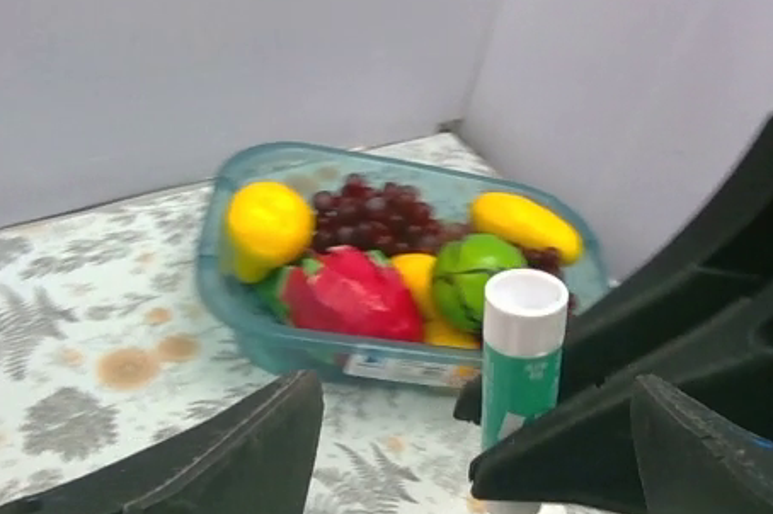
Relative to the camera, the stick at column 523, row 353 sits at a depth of 15.3cm.
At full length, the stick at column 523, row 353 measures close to 3.8cm.
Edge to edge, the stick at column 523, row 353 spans 1.8cm.
